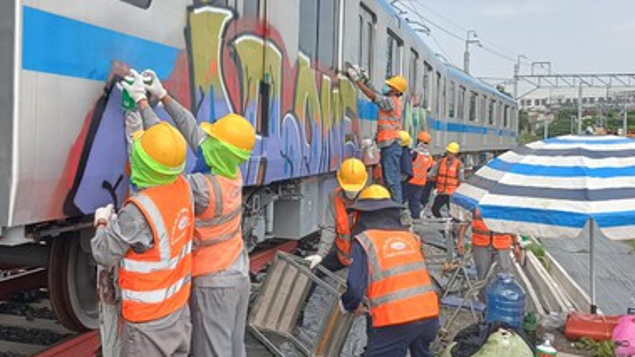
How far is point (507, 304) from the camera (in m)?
5.219
